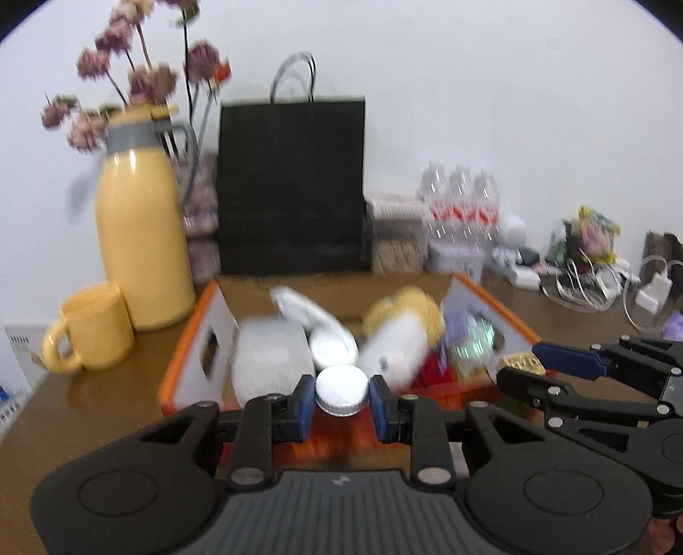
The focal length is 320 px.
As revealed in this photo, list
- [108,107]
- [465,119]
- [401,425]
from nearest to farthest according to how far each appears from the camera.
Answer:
[401,425] → [108,107] → [465,119]

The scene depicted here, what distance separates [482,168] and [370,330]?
52.7cm

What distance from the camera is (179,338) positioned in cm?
38.5

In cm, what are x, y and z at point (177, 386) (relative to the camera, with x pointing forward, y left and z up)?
(20.9, 12.3, -5.9)

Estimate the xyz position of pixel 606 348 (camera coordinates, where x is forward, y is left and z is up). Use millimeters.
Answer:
(163, -185, -29)

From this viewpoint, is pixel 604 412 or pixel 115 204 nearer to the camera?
pixel 604 412

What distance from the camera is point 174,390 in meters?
0.202

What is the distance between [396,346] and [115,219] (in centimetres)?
38.2

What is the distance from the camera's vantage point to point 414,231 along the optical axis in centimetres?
54.8

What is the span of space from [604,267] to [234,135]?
2.831ft

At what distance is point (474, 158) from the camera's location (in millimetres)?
606

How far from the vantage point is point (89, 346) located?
0.967 ft

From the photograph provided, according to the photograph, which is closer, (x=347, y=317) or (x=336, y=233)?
(x=347, y=317)

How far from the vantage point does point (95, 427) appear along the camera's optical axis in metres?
0.229

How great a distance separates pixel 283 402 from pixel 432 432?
5.3cm

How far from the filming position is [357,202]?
1.700 feet

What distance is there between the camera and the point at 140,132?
31.4cm
